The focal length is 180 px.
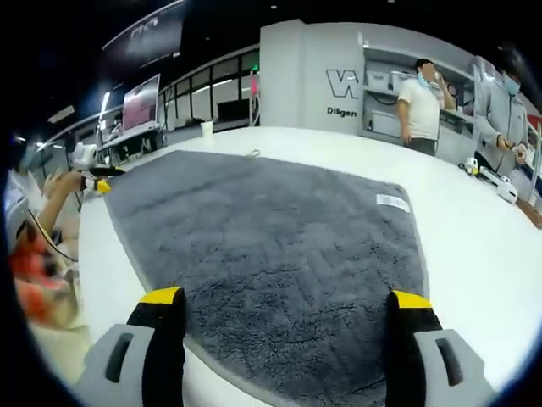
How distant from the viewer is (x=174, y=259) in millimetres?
139

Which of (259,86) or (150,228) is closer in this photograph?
(150,228)

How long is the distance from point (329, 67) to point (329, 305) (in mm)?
2964

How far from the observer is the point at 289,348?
0.264 ft

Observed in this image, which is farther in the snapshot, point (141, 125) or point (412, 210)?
point (141, 125)

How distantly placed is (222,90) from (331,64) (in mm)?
2727

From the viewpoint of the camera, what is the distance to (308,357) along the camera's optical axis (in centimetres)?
7.5

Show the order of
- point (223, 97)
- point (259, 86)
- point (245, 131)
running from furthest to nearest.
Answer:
point (223, 97) > point (259, 86) > point (245, 131)

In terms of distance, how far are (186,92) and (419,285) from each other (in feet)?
19.186

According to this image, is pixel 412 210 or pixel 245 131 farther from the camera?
pixel 245 131

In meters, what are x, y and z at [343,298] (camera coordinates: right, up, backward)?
(0.044, -0.060, -0.110)

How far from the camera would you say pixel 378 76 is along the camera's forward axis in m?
1.411

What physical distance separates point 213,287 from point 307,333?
7.4 cm

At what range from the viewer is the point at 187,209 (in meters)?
0.213

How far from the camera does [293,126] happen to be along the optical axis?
2.604 m

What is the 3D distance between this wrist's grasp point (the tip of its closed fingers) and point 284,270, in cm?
1.4

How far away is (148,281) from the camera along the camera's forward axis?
4.47 inches

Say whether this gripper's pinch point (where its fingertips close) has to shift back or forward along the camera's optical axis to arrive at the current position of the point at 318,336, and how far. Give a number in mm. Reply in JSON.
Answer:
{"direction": "back", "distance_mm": 41}

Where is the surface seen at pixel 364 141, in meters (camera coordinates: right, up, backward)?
(0.421, 0.353, -0.782)

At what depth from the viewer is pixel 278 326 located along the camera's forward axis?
93mm

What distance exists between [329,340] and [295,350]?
0.070 ft

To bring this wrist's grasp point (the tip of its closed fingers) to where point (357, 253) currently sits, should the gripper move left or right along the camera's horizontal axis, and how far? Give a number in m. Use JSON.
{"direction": "right", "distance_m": 0.056}

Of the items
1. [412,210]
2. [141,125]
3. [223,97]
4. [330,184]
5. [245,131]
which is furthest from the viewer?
[223,97]

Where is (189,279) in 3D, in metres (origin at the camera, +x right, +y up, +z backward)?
(-0.073, -0.054, -0.122)

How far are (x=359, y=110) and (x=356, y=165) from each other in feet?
7.866

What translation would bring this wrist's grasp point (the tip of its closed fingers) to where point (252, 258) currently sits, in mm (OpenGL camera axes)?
(-35, 16, -18)

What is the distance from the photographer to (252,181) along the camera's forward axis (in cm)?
28.0
